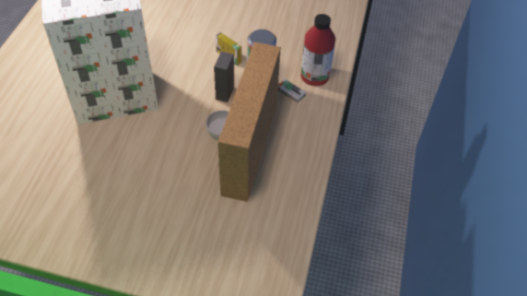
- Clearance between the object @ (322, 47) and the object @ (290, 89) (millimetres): 26 mm
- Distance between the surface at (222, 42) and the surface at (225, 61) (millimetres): 118 mm
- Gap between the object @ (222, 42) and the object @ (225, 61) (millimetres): 56 mm
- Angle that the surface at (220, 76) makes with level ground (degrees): 90 deg
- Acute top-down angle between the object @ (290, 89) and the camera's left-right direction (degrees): 41 deg
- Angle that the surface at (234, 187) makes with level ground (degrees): 90 deg
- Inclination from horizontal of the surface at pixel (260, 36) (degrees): 0 deg
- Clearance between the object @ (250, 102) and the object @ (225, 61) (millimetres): 44 mm
